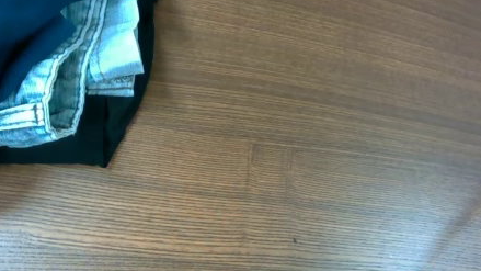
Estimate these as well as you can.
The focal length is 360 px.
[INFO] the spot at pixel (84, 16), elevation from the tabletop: 5.2cm.
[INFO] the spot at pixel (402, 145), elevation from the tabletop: 0.0cm.
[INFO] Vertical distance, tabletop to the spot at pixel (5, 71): 8.2cm.
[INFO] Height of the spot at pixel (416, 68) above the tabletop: 0.0cm.
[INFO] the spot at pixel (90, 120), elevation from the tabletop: 2.9cm.
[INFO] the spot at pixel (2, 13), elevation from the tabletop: 10.5cm.
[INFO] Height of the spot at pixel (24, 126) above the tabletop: 7.9cm.
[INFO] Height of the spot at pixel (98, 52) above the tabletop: 5.7cm.
